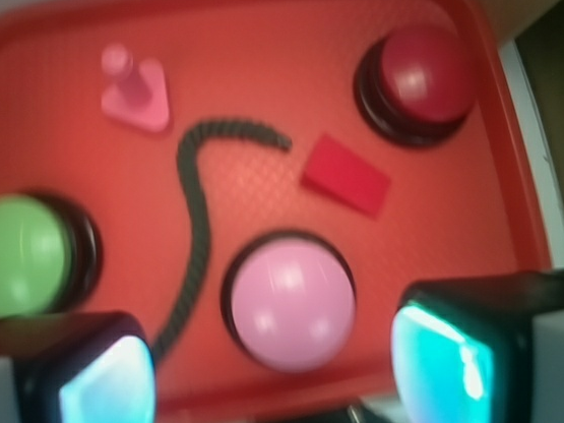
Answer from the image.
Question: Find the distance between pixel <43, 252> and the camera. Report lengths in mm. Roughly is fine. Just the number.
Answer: 188

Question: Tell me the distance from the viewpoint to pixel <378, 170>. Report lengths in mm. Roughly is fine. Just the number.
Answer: 229

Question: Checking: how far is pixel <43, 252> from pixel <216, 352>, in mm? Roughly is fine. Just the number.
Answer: 123

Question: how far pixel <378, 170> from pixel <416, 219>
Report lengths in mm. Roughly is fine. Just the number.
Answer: 45

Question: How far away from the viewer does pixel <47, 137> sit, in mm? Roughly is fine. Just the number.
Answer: 224

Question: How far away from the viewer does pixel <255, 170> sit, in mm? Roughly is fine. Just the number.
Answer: 232

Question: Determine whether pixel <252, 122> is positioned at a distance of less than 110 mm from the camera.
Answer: no

